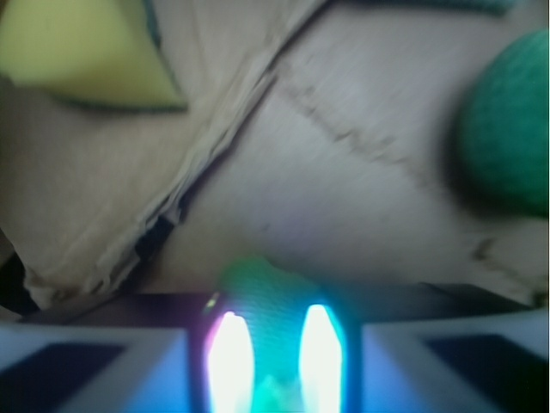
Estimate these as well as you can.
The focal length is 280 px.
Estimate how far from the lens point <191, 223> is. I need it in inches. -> around 3.3 inches
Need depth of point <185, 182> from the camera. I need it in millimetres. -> around 82 millimetres
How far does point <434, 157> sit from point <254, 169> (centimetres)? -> around 5.0 centimetres
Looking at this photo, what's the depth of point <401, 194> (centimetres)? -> around 7.8 centimetres
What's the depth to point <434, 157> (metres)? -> around 0.076 metres
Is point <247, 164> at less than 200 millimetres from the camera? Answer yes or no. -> yes
